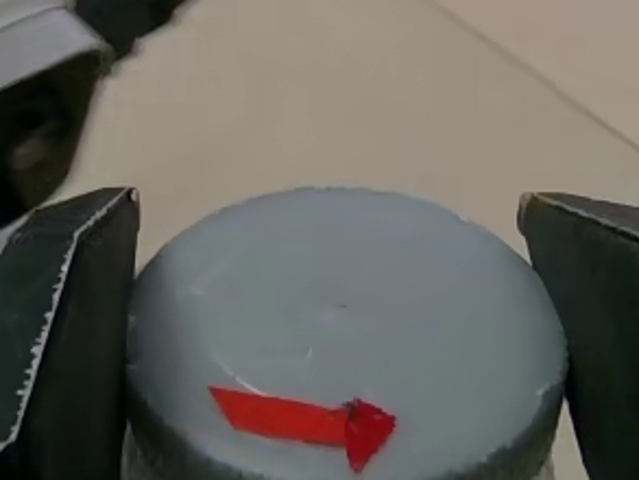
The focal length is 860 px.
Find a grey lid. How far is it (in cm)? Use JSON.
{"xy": [328, 297], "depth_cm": 8.7}
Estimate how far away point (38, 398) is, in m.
0.062
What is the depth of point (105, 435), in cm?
7.8
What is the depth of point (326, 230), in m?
0.098
